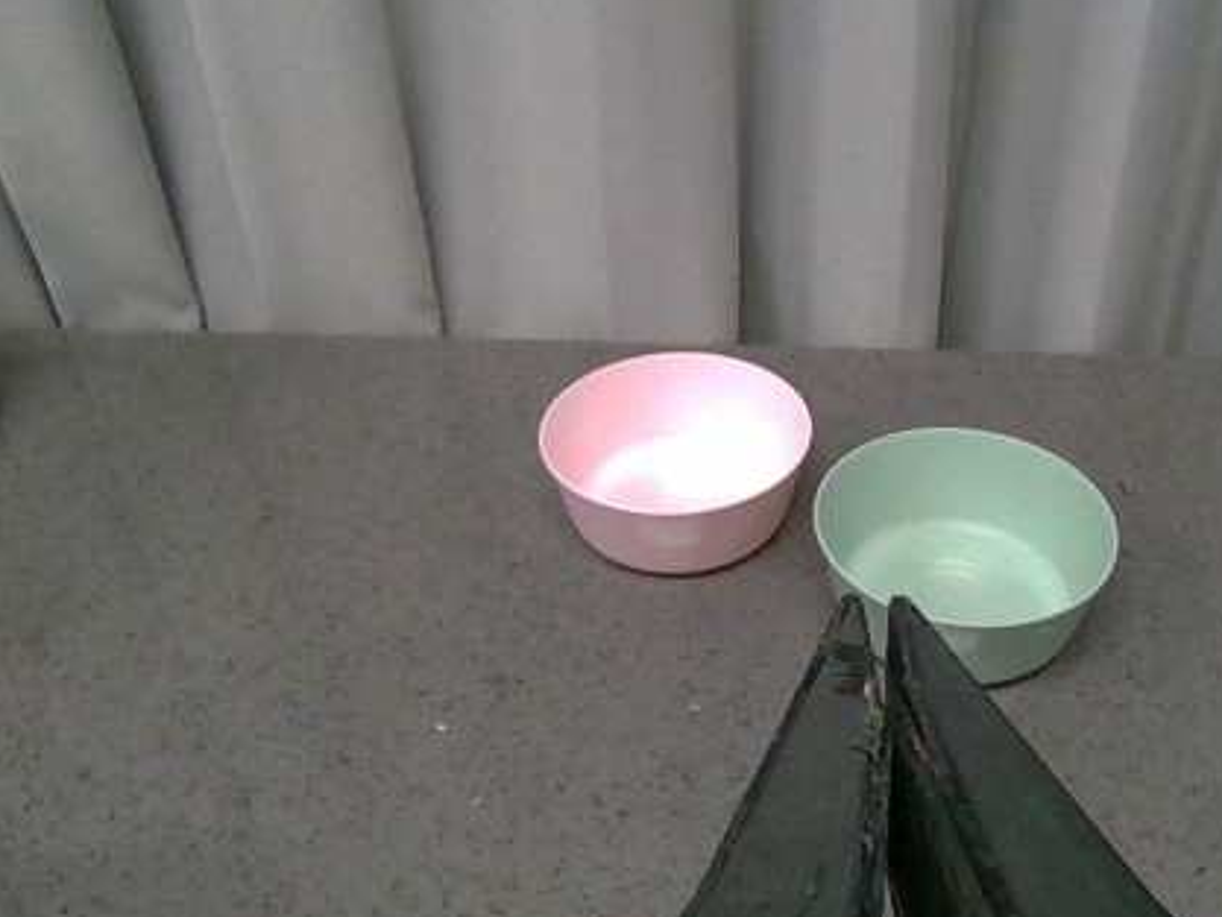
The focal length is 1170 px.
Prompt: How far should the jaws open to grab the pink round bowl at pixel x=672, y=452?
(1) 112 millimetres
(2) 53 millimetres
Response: 1

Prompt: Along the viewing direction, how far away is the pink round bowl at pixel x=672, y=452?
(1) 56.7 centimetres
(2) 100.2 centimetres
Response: 1

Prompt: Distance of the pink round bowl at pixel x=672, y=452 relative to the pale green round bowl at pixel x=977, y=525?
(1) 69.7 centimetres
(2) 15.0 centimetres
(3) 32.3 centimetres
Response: 2

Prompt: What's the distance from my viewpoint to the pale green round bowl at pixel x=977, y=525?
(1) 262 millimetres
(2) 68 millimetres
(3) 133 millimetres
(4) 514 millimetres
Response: 4

